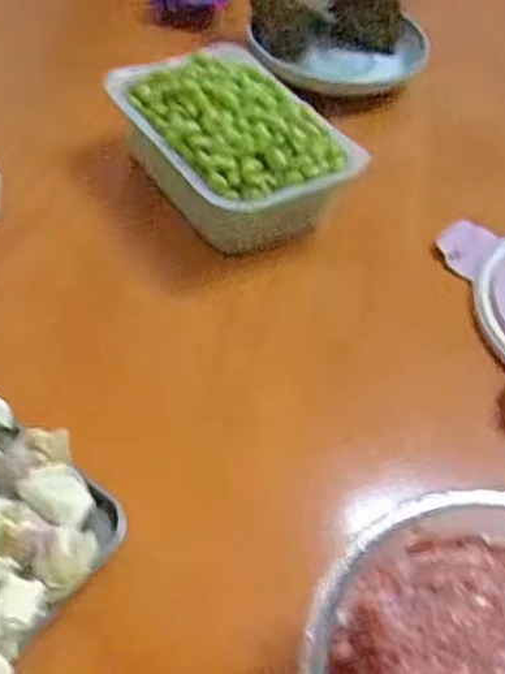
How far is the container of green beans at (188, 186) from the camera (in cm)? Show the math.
Edges: (121, 68), (312, 230)
Physical size ≈ 16.9 cm
Size in pixels = √((312 − 121)² + (230 − 68)²) = 250 px
Focal length ≈ 740 px
Depth = focal length × physical size ÷ size in pixels = 740 × 16.9 ÷ 250 = 50.0 cm
